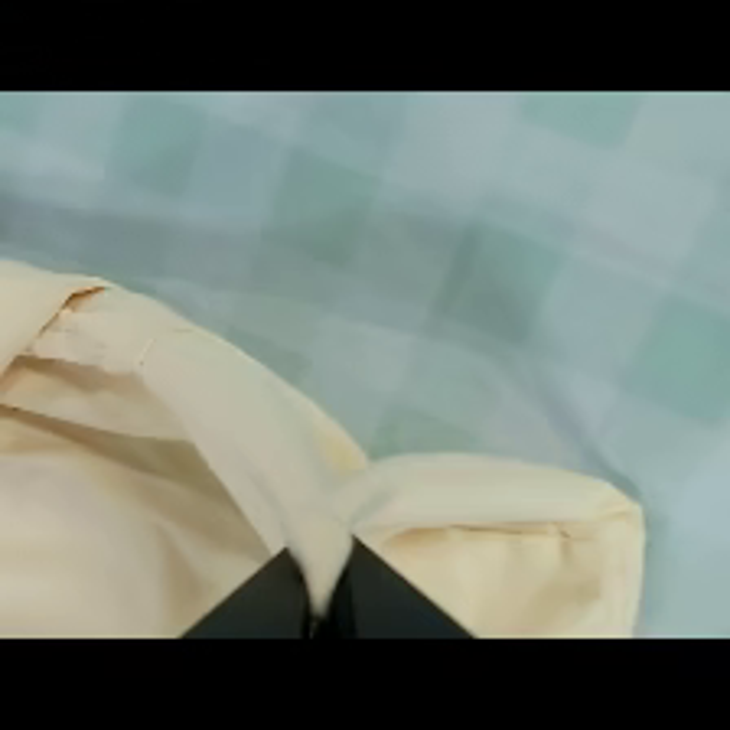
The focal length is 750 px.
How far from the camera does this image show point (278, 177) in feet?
1.010

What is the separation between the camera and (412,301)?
0.991ft

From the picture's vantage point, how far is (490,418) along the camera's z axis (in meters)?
0.301

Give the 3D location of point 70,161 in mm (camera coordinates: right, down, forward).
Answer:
(-110, -109, 334)

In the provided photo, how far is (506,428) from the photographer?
30.0 cm

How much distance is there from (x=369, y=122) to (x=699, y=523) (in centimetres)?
20.0

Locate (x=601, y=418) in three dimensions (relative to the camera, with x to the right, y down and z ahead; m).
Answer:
(0.110, 0.005, 0.288)

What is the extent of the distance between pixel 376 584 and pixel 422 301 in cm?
16.9

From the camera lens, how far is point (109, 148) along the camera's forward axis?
32.7cm

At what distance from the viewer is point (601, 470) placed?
0.958 feet

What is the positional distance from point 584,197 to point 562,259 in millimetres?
23

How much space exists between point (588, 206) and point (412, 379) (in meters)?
0.093

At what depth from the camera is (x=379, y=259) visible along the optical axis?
0.302 m

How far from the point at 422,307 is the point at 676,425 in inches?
4.16

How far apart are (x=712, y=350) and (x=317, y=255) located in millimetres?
154

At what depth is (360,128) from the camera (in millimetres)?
294

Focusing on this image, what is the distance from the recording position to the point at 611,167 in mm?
270

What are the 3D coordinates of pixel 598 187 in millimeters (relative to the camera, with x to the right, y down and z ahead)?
(102, -80, 273)
